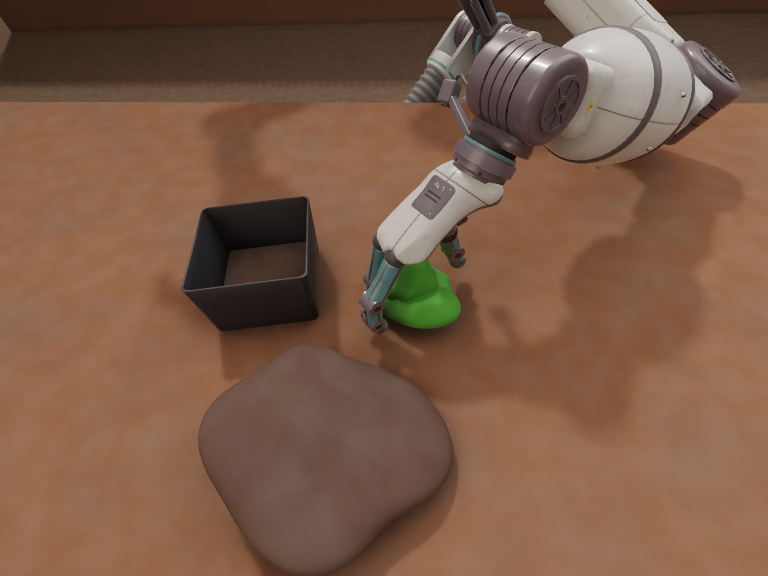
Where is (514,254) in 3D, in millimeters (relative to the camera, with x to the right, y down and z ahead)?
(194, -50, 605)

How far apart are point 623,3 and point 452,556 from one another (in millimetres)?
785

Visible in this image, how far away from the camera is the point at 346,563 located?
351 millimetres

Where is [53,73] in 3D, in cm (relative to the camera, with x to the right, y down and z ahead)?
(-247.4, -160.6, 304.3)

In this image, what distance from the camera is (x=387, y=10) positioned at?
123.25 inches

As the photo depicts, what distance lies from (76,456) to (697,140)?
1.07 metres

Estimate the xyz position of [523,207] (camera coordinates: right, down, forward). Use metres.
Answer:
(0.228, -0.132, 0.666)

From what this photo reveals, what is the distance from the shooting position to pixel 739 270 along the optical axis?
0.56 metres

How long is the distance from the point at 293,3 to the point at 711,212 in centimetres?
352.6

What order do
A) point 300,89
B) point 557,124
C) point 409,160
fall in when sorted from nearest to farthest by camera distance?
point 557,124
point 409,160
point 300,89

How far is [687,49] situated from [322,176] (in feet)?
1.95

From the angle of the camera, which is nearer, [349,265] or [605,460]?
[605,460]

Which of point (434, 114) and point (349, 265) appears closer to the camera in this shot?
point (349, 265)

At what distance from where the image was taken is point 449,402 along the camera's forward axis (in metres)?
0.47

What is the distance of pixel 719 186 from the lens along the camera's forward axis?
2.177 ft

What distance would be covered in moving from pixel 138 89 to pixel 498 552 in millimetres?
3393

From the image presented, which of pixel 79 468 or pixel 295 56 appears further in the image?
pixel 295 56

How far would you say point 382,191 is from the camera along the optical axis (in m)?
0.72

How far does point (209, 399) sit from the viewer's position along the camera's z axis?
496 millimetres

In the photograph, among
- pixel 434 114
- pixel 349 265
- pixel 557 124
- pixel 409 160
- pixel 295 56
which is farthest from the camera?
pixel 295 56

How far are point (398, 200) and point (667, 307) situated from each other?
0.42 m

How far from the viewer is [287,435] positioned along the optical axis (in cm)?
38.3

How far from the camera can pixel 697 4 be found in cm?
284.2
